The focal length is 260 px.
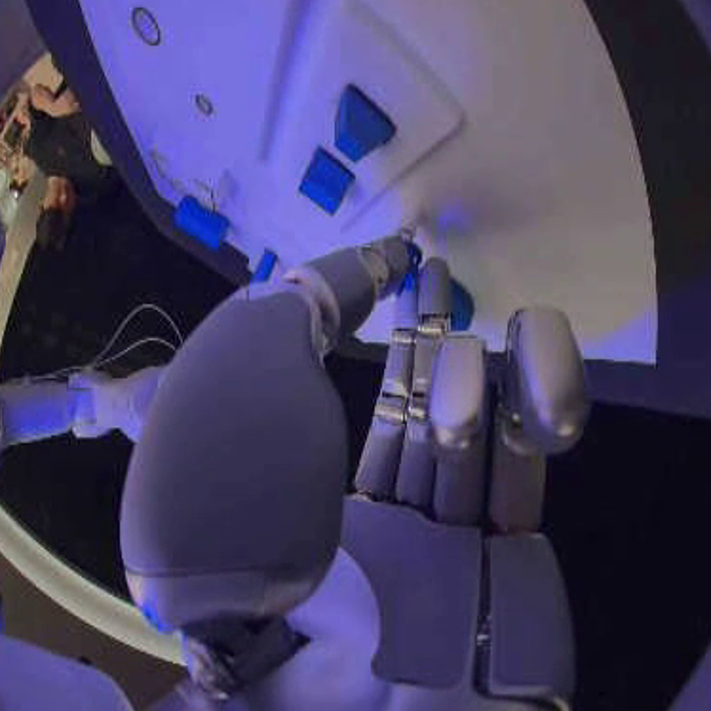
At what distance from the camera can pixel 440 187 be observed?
106mm

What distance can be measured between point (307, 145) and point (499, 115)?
8.9 centimetres

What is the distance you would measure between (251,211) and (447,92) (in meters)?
0.198

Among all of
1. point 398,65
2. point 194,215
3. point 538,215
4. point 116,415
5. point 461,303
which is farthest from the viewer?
point 116,415

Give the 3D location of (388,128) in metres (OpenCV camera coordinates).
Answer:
(0.013, -0.068, 0.083)

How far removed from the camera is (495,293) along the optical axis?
0.149 meters

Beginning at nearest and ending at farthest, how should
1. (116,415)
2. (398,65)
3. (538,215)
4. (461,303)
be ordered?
(398,65)
(538,215)
(461,303)
(116,415)

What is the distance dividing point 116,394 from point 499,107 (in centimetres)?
54.5

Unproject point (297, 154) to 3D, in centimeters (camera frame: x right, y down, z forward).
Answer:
(-3.1, -8.7, 12.2)

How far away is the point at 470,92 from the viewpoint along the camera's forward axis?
65 mm

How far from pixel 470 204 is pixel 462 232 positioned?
0.019m

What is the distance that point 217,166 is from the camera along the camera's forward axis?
163 millimetres

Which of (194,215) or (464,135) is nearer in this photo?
(464,135)

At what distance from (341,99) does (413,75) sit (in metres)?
0.027

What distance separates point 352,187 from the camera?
0.123 m

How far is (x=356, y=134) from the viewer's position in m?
0.077

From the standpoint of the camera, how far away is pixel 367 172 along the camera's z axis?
10.9 centimetres

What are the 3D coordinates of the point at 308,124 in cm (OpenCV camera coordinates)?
(-2.1, -8.5, 10.0)

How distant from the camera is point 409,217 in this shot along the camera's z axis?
0.133 m

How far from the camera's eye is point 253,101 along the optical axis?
96 mm

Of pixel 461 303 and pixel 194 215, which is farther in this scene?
pixel 194 215

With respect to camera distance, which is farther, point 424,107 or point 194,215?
point 194,215

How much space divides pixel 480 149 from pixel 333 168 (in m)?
0.065
